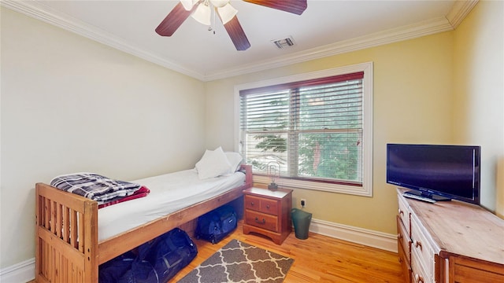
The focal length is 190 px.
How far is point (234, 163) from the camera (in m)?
3.065
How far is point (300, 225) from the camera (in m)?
2.436
